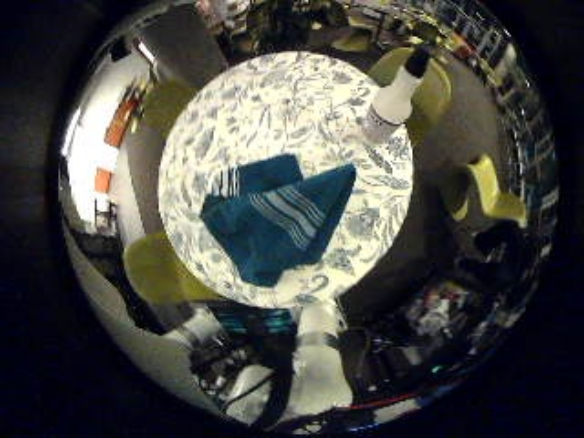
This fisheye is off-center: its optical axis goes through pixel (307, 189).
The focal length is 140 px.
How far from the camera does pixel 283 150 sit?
13.96 inches

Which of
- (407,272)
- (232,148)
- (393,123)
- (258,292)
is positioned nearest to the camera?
(393,123)

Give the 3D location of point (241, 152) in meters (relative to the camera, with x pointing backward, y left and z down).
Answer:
(-0.364, 0.195, -0.093)

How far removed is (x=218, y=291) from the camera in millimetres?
284

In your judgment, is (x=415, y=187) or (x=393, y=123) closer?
(x=393, y=123)

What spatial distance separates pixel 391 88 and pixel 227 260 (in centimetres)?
52.8

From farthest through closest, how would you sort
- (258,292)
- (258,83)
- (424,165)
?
(424,165)
(258,83)
(258,292)

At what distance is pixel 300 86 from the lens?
0.396 meters

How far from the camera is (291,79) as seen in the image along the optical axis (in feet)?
1.334

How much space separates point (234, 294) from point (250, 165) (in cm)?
36.5

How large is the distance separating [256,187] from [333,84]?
0.400 meters

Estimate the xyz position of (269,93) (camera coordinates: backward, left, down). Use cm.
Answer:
(-40.0, 13.7, -30.5)

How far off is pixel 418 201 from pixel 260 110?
163.8cm

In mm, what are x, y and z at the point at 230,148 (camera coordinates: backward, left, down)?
(-370, 237, -108)

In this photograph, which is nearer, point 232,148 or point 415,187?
point 232,148

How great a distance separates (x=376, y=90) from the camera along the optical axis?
0.375 m

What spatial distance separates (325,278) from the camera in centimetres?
28.8

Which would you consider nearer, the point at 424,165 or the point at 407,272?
the point at 407,272

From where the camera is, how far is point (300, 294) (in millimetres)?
282

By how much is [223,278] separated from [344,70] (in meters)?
0.778

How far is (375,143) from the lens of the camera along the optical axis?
32.6cm

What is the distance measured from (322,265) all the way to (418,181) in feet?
5.100

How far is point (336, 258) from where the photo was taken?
29.6cm
